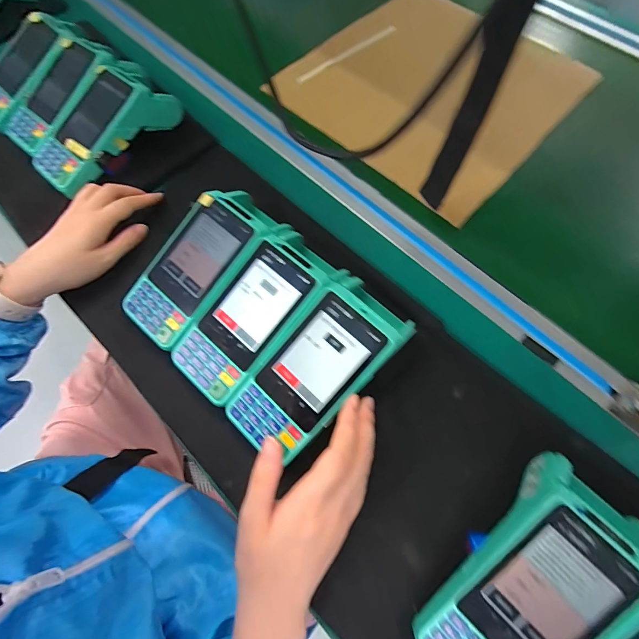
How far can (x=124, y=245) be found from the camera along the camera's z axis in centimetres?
38.7

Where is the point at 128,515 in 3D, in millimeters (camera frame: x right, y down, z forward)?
(-191, 196, 349)

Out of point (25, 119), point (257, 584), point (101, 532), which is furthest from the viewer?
point (25, 119)

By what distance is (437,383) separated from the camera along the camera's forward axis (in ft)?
1.079

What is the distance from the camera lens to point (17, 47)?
19.48 inches

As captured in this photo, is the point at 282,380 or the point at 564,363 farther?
the point at 564,363

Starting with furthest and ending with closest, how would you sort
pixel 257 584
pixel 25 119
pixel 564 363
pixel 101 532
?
pixel 25 119 → pixel 564 363 → pixel 101 532 → pixel 257 584

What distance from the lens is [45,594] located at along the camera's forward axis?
199 millimetres

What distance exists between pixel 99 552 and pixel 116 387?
0.359m

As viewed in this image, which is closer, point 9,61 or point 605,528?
point 605,528

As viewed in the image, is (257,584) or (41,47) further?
(41,47)

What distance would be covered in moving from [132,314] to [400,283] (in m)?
0.279

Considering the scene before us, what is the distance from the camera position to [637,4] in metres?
0.267

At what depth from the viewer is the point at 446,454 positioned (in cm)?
30.7

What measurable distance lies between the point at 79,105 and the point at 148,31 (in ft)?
0.852

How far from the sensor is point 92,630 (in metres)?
0.211

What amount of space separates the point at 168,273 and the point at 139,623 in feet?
0.919

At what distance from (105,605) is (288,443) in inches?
6.21

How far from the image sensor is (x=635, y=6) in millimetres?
269

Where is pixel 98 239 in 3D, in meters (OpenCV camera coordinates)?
(-0.228, -0.082, 0.367)

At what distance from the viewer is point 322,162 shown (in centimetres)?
46.1

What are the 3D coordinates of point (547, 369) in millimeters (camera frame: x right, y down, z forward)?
(222, 49, 345)

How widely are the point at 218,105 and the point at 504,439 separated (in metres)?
0.557
